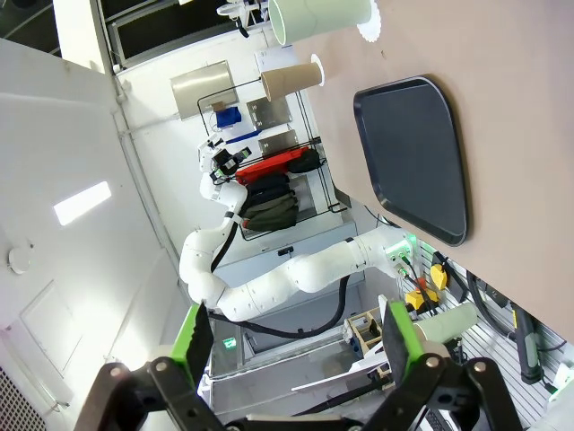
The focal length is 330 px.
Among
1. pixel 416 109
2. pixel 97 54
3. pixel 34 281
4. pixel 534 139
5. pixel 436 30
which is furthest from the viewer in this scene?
pixel 97 54

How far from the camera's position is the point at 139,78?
4065mm

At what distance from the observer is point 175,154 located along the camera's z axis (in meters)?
4.40

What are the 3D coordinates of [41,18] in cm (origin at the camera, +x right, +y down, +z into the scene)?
(-314.5, -276.2, 285.9)

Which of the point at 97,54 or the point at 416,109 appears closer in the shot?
the point at 416,109

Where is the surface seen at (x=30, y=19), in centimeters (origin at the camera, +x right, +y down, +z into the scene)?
(-333.0, -278.4, 280.5)

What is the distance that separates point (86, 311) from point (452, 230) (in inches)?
116.07

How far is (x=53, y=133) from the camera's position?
2.65 meters

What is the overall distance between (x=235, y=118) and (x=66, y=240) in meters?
2.67

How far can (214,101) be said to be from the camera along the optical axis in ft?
13.76

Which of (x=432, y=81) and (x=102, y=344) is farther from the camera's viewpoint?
(x=102, y=344)

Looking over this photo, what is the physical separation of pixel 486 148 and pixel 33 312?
2.64 m

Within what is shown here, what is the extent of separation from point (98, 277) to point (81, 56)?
294.4cm

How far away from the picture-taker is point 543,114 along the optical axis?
0.766ft

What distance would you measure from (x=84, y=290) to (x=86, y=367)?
726 mm

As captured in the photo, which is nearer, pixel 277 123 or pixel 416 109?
pixel 416 109

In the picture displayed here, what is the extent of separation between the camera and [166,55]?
3986 millimetres

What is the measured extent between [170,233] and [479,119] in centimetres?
476.2

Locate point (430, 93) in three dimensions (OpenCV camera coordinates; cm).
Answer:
(22.8, -19.5, 42.1)

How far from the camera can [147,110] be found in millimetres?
4210

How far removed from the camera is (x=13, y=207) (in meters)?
1.93

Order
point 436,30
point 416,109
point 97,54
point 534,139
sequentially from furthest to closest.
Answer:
point 97,54
point 416,109
point 436,30
point 534,139

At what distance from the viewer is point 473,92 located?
0.34m
